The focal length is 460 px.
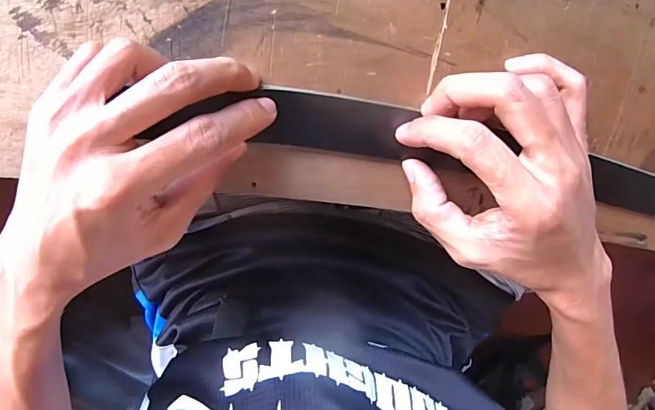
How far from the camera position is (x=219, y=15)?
0.21 m

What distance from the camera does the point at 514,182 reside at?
19.0 cm

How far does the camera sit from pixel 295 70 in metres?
0.22

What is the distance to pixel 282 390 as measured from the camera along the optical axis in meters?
0.27

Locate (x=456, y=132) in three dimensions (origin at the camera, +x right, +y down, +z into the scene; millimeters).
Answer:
(56, -33, 197)

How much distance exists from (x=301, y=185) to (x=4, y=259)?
0.17 m

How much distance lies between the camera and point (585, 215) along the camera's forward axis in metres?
0.21

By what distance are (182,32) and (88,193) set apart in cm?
9.6

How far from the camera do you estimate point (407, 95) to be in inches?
9.19

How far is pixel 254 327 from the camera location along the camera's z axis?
1.131 feet

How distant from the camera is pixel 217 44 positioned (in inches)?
8.41

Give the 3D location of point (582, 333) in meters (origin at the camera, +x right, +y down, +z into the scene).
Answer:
(0.162, 0.077, 0.252)

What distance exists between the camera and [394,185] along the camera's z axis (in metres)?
0.25

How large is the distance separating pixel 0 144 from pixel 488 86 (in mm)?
265

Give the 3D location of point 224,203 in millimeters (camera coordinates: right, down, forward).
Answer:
(-95, -2, 422)
